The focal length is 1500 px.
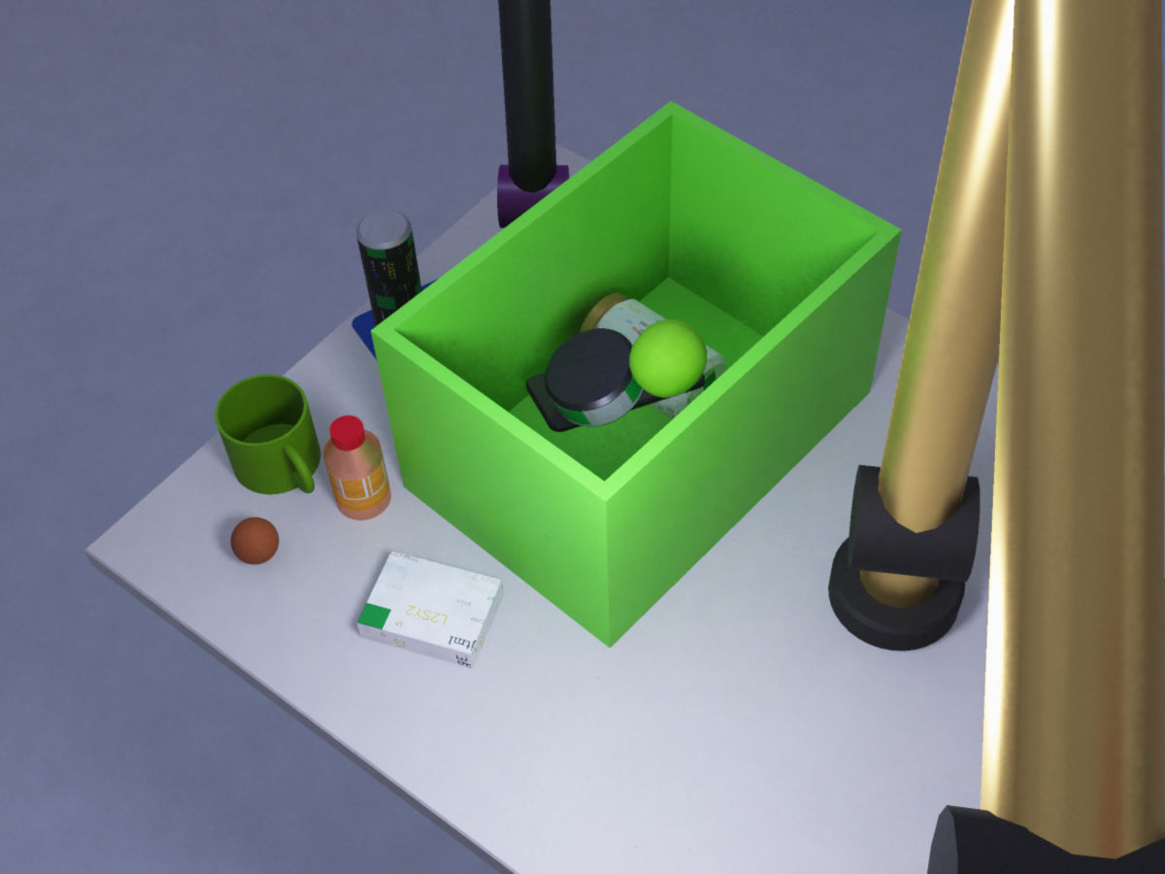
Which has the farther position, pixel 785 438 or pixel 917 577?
pixel 785 438

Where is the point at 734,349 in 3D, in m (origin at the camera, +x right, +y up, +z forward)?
(0.152, 0.088, 1.493)

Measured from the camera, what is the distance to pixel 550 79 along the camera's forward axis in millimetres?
1375

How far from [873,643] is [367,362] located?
57.2cm

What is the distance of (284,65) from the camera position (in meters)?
2.846

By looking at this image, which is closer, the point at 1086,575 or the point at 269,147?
the point at 1086,575

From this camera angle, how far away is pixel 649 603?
1.306 meters

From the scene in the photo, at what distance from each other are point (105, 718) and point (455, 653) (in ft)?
3.064

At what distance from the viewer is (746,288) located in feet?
4.832

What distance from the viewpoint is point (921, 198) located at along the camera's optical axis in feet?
8.451

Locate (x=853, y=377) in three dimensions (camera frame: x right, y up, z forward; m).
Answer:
(0.253, 0.056, 1.397)

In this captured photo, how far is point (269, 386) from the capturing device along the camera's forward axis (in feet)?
4.605

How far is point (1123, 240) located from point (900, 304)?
183.5 centimetres

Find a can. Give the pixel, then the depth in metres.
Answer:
[388, 261], 1.426 metres

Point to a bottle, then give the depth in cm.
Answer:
(356, 469), 132.4 cm

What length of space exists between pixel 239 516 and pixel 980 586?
676 millimetres

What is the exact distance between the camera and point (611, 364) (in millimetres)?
1287

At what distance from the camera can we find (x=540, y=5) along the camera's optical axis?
131.6cm

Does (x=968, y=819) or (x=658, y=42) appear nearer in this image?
(x=968, y=819)
